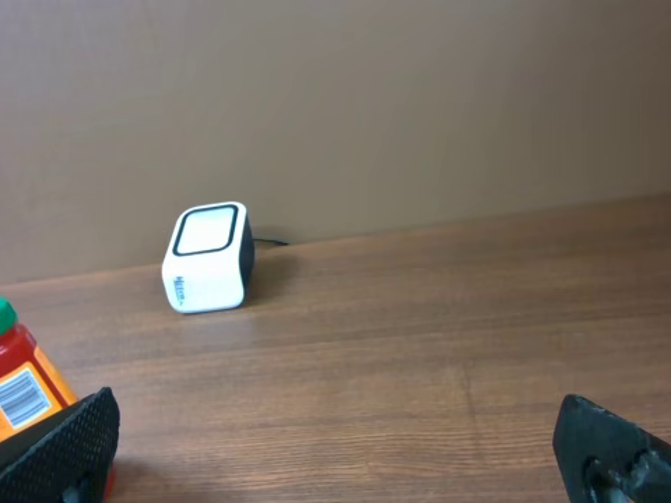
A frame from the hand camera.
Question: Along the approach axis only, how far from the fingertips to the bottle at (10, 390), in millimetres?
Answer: 54 mm

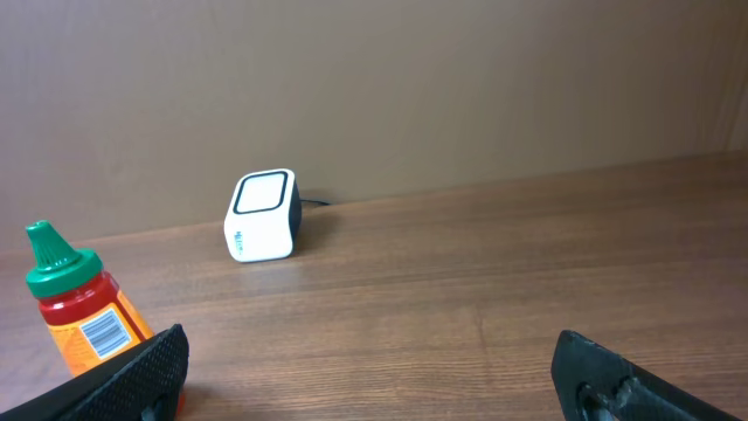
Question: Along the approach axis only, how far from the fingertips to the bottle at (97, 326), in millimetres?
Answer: 54 mm

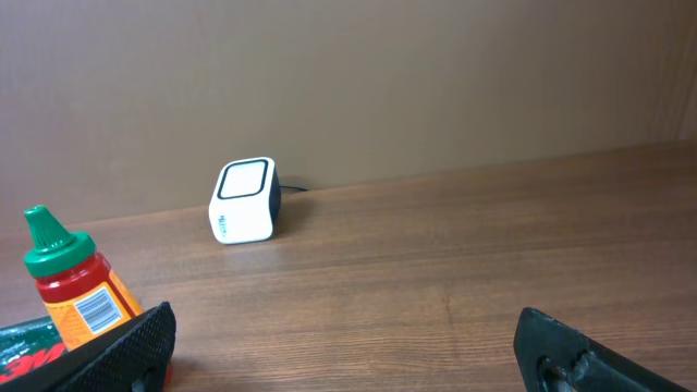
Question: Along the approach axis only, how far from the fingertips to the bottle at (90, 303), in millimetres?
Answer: 123 mm

